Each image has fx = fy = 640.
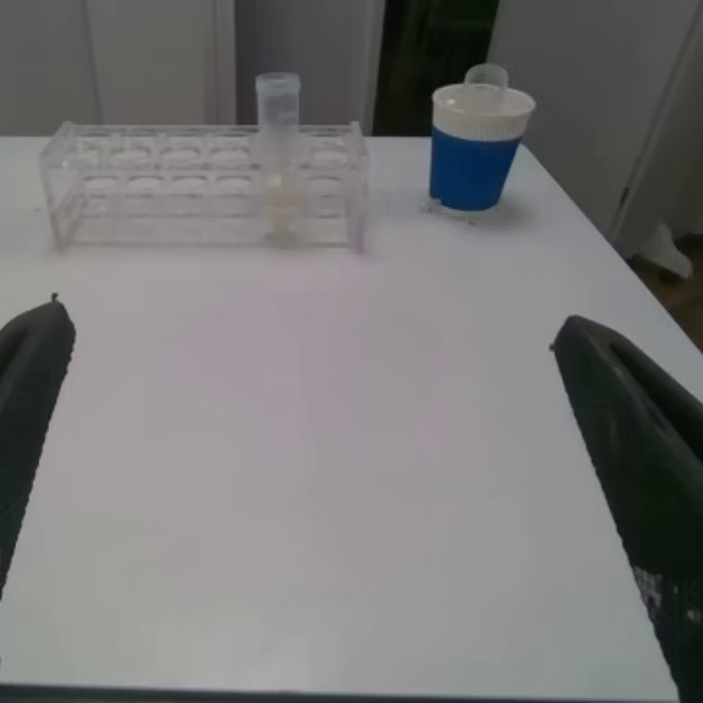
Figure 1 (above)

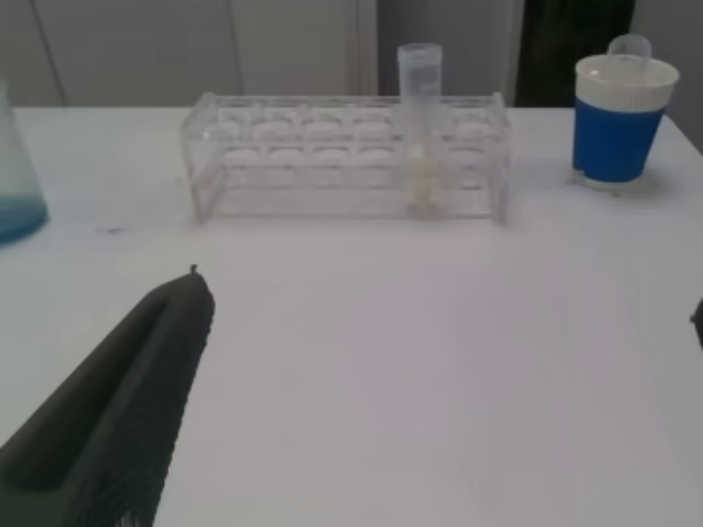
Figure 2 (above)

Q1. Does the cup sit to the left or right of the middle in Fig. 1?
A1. Right

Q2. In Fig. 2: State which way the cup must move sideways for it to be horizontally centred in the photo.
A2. Left

